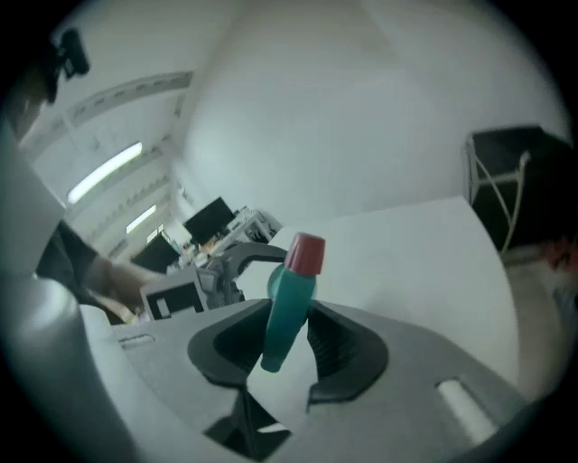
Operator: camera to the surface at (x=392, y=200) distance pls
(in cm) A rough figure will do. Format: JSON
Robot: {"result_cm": 95}
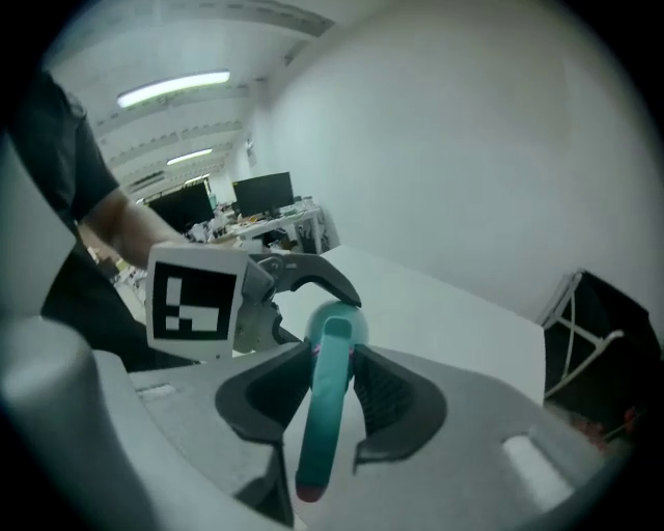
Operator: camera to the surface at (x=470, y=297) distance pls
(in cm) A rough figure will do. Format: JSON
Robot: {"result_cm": 38}
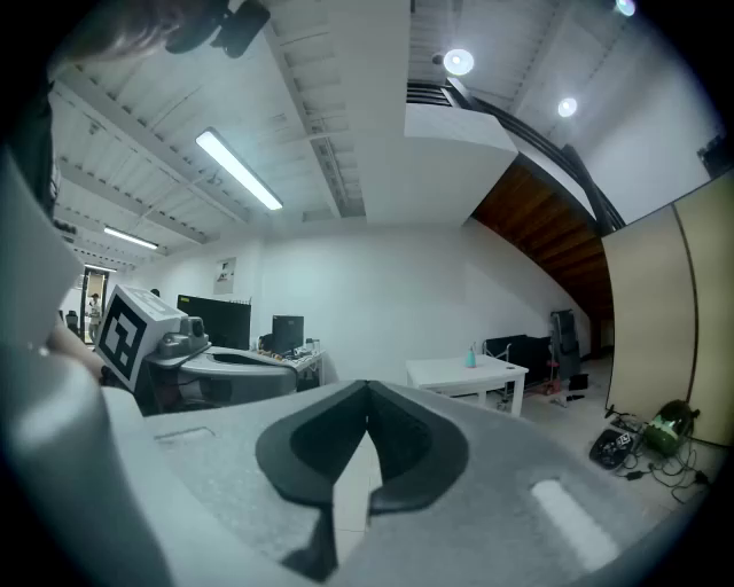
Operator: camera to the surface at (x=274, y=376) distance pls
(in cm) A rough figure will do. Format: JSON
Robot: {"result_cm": 13}
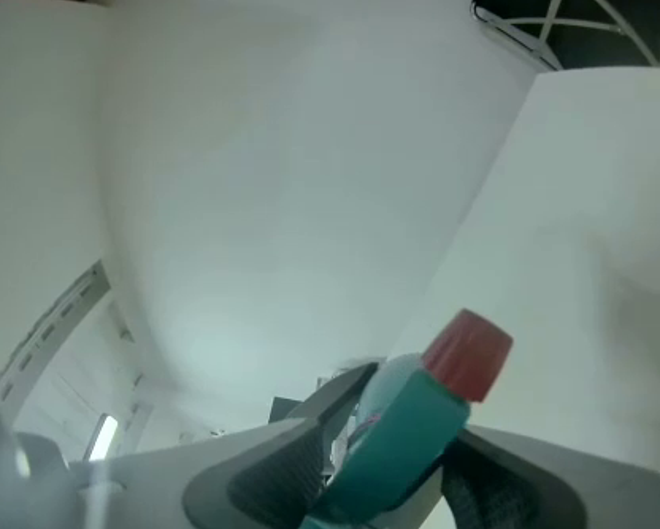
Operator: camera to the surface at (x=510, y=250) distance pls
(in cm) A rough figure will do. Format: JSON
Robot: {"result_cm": 31}
